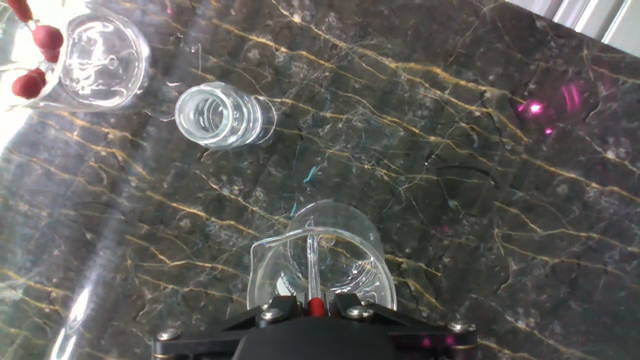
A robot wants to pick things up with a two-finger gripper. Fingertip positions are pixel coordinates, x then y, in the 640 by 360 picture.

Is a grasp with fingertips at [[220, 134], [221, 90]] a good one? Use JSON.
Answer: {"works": false, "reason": "too_narrow"}

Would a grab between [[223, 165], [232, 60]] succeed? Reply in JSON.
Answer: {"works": true}

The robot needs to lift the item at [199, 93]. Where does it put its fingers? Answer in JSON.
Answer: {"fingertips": [[218, 156], [223, 67]]}

